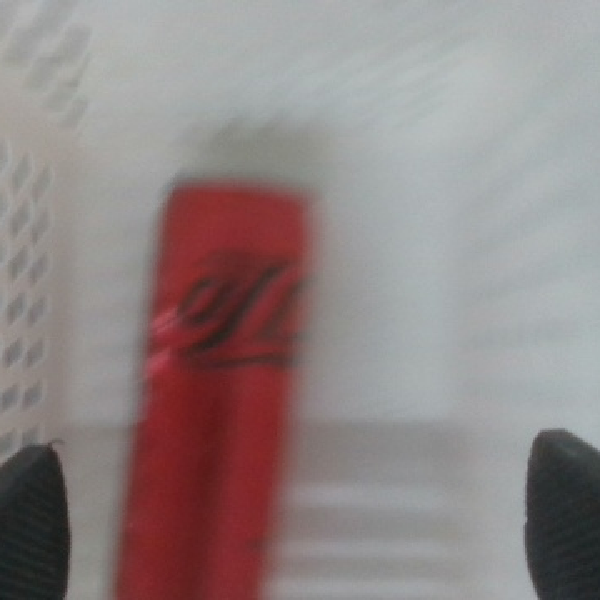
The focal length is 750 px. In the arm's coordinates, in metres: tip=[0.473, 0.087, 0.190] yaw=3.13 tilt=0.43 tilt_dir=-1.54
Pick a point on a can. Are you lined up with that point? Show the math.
Can: at (222, 384)
Where the gripper would land: (296, 427)
Error right in the image ≈ -0.022 m
Error up in the image ≈ 0.014 m
Image right, in the arm's axes = (cos(yaw), sin(yaw)) = (cos(3.13), sin(3.13)) = (-1.000, 0.012)
Image up, in the arm's axes = (-sin(yaw), cos(yaw)) = (-0.012, -1.000)
Move = error right * image right + error up * image up = -0.022 * (-1.000, 0.012) + 0.014 * (-0.012, -1.000) = (0.022, -0.014) m
Goal = tip + move = (0.473, 0.087) + (0.022, -0.014) = (0.495, 0.073) m
Length of the move = sqrt(0.022^2 + (-0.014)^2) = 0.026 m
Lined up (within 0.02 m)? 0.026 >= 0.02, so no
